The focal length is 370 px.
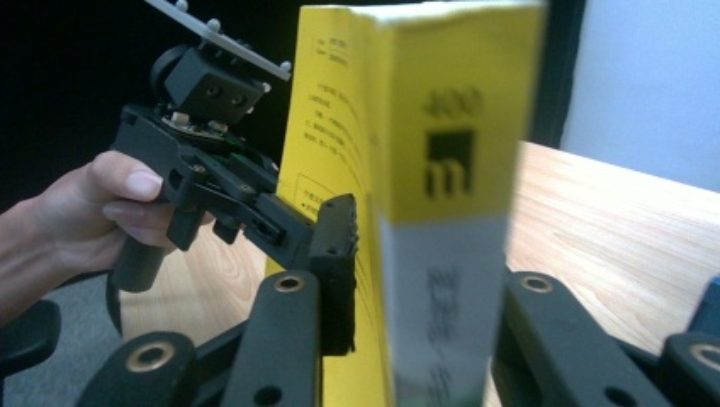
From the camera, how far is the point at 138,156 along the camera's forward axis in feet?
0.598

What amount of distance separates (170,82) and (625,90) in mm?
1961

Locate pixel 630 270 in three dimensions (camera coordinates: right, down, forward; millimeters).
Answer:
(237, 59, 320)

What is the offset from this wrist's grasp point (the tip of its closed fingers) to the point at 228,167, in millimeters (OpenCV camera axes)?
(-84, -27, 101)

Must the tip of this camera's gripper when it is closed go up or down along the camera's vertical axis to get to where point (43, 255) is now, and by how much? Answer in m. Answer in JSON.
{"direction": "down", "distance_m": 0.027}

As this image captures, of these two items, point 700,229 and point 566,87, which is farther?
point 566,87

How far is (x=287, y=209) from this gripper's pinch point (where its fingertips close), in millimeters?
70

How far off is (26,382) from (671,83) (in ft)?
8.199

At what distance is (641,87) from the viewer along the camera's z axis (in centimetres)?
156.4

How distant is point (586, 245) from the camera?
1.170 feet

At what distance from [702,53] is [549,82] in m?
0.525

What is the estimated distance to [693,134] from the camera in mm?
1459

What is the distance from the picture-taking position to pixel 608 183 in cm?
46.0

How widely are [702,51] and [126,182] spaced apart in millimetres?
1912

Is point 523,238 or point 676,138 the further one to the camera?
point 676,138

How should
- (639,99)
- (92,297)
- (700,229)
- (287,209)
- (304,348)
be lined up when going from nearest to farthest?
(304,348)
(287,209)
(700,229)
(92,297)
(639,99)

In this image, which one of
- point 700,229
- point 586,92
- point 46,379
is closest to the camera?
point 700,229

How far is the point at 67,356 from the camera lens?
1.170 metres

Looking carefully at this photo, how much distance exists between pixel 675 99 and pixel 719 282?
1.757 metres

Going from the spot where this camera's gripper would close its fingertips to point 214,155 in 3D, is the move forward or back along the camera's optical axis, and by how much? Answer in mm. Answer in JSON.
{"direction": "forward", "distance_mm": 98}

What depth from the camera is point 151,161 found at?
0.180m

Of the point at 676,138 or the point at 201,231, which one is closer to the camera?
the point at 201,231

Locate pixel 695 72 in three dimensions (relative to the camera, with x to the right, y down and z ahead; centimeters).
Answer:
(128.2, -50.0, 140.1)

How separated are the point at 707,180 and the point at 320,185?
75.56 inches

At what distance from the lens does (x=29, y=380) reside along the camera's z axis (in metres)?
1.107

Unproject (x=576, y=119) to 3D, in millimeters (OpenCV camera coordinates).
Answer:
(1085, -417, 1833)

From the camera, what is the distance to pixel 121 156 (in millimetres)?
183
